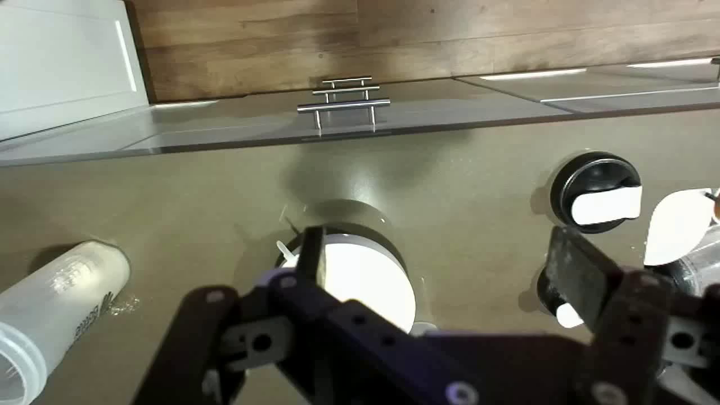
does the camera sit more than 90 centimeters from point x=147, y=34 Yep
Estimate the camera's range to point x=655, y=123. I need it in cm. 46.1 centimeters
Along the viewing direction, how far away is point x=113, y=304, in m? 0.519 meters
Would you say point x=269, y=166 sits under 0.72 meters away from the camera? Yep
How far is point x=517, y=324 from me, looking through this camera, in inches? 21.7 inches
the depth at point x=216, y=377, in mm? 83 millimeters
